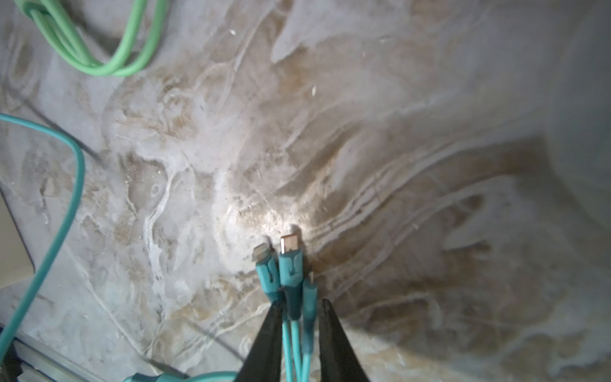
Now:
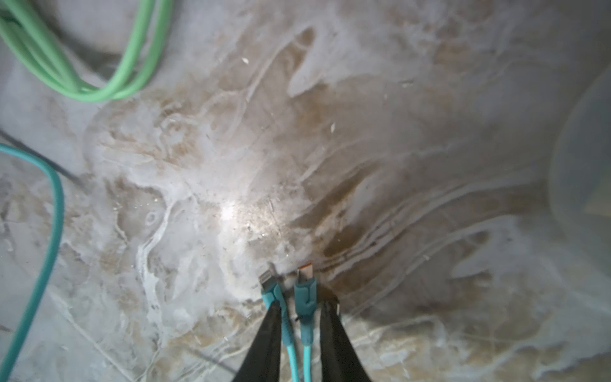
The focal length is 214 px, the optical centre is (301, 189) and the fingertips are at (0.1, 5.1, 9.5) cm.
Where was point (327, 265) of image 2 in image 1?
[313, 235]
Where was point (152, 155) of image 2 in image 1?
[156, 129]
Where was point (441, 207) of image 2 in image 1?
[428, 168]
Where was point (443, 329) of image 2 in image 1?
[439, 309]
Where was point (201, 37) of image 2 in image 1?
[195, 14]
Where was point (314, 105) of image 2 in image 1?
[295, 69]
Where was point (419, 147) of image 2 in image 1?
[401, 105]
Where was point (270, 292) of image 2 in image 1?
[264, 265]
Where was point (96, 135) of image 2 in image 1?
[112, 113]
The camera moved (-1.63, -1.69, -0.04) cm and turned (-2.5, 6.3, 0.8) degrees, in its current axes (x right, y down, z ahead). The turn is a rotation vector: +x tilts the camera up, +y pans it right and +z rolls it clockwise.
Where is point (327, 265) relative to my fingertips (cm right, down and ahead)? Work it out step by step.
Match in image 1: (313, 235)
Lens distortion: small
Corrected for the turn = (313, 235) rotated by (2.5, -6.3, -0.8) degrees = (290, 225)
Parallax in y = 225 - 265 = -40 px
Pixels from centre = 225 - 189 = 36 px
Depth = (focal length * move down - pixels from centre * move ahead) / parallax = (214 * (-1.69) - 36 * (-0.04)) / (-40) = (-361.66 - (-1.44)) / (-40) = -360.22 / (-40) = 9.0 cm
Right of the camera: about 1.1 cm
Down from the camera: about 3.0 cm
Offset = (right, down, depth) - fingertips = (1.1, 3.0, 9.0) - (0.1, 5.1, 9.5) = (1.0, -2.1, -0.5) cm
Between the fingers? no
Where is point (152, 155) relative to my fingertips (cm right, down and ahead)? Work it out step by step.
Match in image 1: (156, 129)
Lens distortion: small
Corrected for the turn = (156, 129) rotated by (2.5, -6.3, -0.8) degrees = (115, 115)
Parallax in y = 115 - 155 = -40 px
Pixels from centre = 115 - 189 = -74 px
Depth = (focal length * move down - pixels from centre * move ahead) / parallax = (214 * (-1.69) - (-74) * (-0.04)) / (-40) = (-361.66 - 2.96) / (-40) = -364.62 / (-40) = 9.1 cm
Right of the camera = (x - centre x) * depth / focal length = (152 - 301) * 9.1 / 214 = -6.3 cm
Down from the camera = (y - centre y) * depth / focal length = (155 - 189) * 9.1 / 214 = -1.4 cm
Offset = (right, down, depth) - fingertips = (-6.3, -1.4, 9.1) - (0.1, 5.1, 9.5) = (-6.4, -6.5, -0.4) cm
Between the fingers? no
